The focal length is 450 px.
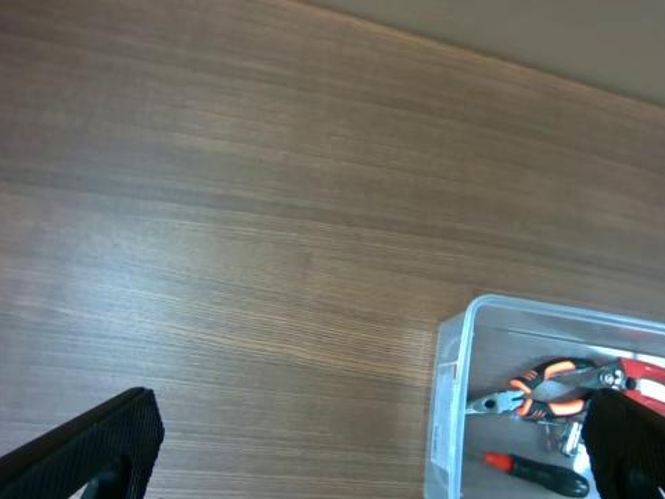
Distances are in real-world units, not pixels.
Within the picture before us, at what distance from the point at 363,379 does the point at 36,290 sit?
0.941ft

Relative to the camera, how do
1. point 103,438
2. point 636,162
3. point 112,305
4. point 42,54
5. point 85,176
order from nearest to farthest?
point 103,438
point 112,305
point 85,176
point 42,54
point 636,162

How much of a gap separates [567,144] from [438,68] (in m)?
0.173

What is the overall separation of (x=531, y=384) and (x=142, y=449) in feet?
1.288

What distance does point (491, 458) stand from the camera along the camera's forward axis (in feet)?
1.280

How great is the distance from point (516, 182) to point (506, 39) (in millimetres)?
166

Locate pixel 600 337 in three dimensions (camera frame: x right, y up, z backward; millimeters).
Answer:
(261, -86, -412)

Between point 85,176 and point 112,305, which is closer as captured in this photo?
point 112,305

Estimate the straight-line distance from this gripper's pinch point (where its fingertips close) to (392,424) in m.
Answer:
0.331

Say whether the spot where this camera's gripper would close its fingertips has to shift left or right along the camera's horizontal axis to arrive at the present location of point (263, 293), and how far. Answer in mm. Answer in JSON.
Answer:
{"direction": "left", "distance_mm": 70}

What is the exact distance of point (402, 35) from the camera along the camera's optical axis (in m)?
0.507

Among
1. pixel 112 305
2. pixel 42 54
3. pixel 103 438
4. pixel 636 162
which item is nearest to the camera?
pixel 103 438

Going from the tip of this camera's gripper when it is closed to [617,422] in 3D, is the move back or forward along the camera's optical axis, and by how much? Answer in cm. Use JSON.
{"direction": "back", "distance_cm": 1.7}

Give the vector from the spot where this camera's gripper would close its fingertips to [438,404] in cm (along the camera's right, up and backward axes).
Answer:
(8.2, -9.8, -28.2)

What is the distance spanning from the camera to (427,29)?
0.505 metres

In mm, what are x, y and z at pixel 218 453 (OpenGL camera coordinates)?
(-93, -168, -380)

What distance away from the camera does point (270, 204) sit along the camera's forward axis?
0.440m

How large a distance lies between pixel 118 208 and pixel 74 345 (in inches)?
4.83

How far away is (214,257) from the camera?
0.421 m

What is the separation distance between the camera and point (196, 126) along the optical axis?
0.453m

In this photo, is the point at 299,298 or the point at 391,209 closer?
the point at 299,298

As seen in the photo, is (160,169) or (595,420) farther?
(160,169)

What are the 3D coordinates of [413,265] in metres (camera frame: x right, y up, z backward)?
(0.081, -0.016, -0.438)

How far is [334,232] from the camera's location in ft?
1.441

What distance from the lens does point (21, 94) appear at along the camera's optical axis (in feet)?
1.456

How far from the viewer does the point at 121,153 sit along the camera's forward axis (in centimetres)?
43.8

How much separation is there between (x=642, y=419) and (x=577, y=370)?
1.287 ft
